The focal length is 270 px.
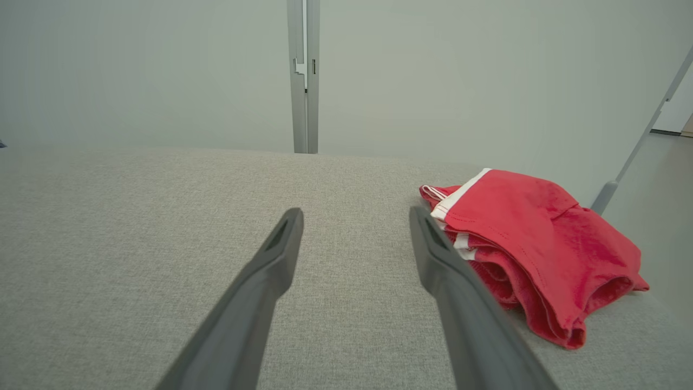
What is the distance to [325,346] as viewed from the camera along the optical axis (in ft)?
0.64

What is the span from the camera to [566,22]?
578 mm

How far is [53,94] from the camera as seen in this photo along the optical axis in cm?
68.2

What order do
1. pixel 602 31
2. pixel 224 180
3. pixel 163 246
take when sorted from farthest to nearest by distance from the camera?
pixel 602 31
pixel 224 180
pixel 163 246

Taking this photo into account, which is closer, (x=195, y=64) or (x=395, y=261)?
(x=395, y=261)

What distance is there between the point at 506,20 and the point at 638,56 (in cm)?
35.0

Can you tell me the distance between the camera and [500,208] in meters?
0.24

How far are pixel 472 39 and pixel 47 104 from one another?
3.720 feet

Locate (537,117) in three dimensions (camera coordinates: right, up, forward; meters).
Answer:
(0.515, 0.202, 0.697)

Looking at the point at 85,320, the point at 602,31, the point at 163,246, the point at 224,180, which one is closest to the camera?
the point at 85,320

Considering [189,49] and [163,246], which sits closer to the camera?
[163,246]

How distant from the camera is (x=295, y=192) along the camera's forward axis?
13.87 inches

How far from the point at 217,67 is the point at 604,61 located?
0.95 metres

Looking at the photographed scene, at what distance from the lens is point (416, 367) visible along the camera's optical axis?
0.19 metres

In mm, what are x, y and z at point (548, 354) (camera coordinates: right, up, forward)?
(163, -129, 205)

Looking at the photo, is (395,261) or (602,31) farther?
(602,31)

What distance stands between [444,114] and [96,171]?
28.66 inches

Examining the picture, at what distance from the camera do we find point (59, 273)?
221mm

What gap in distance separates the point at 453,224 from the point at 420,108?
55.5cm

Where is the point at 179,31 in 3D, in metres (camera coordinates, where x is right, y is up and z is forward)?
(-0.389, 0.382, 0.614)

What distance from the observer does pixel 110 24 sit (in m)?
0.60

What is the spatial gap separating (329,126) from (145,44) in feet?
1.61

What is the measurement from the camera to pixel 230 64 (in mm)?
651
